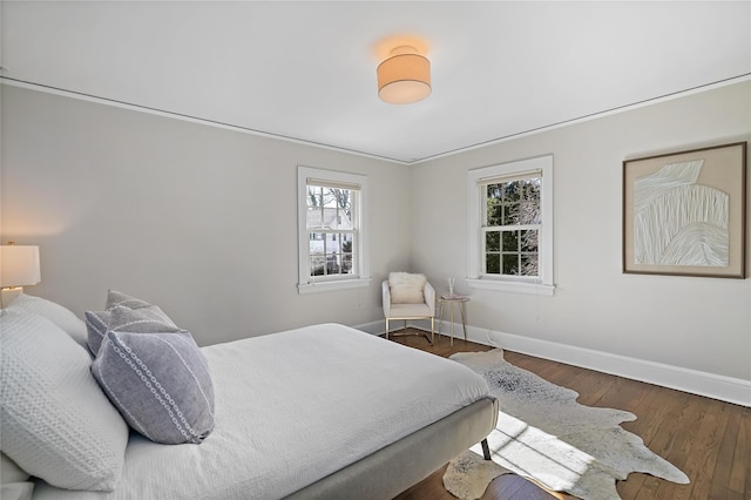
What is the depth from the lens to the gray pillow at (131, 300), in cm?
190.1
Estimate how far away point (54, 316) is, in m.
1.54
